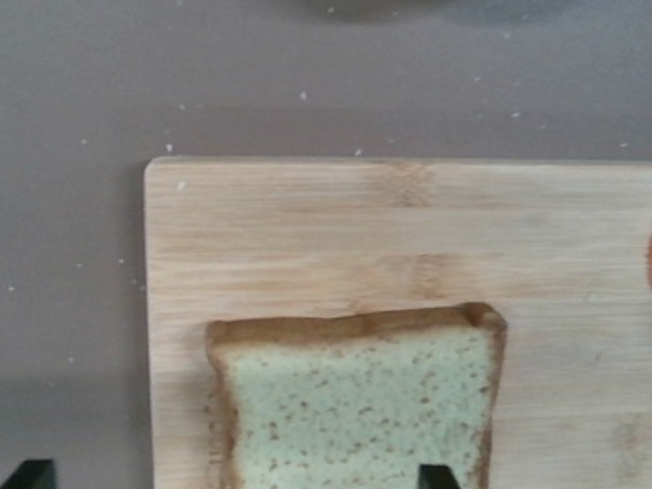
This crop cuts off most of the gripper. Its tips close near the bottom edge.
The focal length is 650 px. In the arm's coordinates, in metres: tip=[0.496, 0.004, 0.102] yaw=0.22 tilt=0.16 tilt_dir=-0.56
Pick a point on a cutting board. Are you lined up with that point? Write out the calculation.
Cutting board: at (250, 237)
Where the gripper would land: (230, 364)
Offset right in the picture ≈ 0.010 m
Offset up in the picture ≈ 0.044 m
Picture right, in the arm's axes = (cos(yaw), sin(yaw)) = (cos(0.22), sin(0.22)) = (0.976, 0.218)
Picture up, in the arm's axes = (-sin(yaw), cos(yaw)) = (-0.218, 0.976)
Move = offset right × picture right + offset up × picture up = 0.010 × (0.976, 0.218) + 0.044 × (-0.218, 0.976) = (0.000, 0.045) m
Target = tip + move = (0.496, 0.004) + (0.000, 0.045) = (0.496, 0.049) m
Length of the move = √(0.000² + 0.045²) = 0.045 m
Lined up (within 0.02 m)? 0.045 ≥ 0.02, so no
